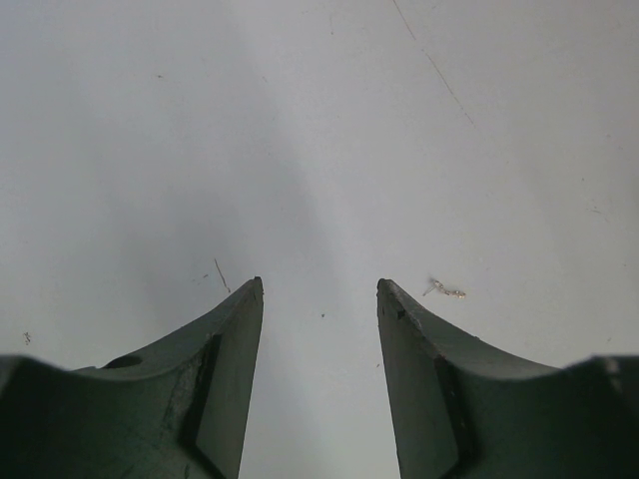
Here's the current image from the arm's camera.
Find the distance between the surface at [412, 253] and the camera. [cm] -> The distance between the lens and the surface at [412, 253] is 27 cm.
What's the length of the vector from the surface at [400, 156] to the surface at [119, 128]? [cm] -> The real-world distance between the surface at [400, 156] and the surface at [119, 128] is approximately 20 cm.
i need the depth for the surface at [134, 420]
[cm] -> In this image, the depth of the surface at [134, 420] is roughly 5 cm.
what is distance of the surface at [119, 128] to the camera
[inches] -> The z-distance from the camera to the surface at [119, 128] is 11 in.
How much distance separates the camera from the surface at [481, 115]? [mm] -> The surface at [481, 115] lies at roughly 276 mm from the camera.
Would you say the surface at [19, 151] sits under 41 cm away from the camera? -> Yes.
